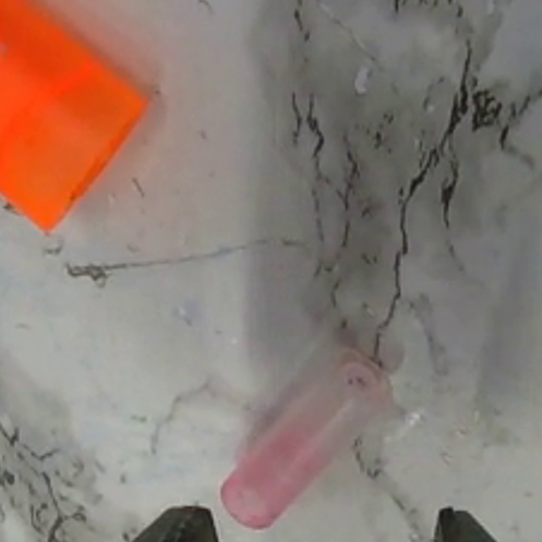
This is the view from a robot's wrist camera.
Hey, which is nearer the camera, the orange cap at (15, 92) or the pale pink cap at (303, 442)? The orange cap
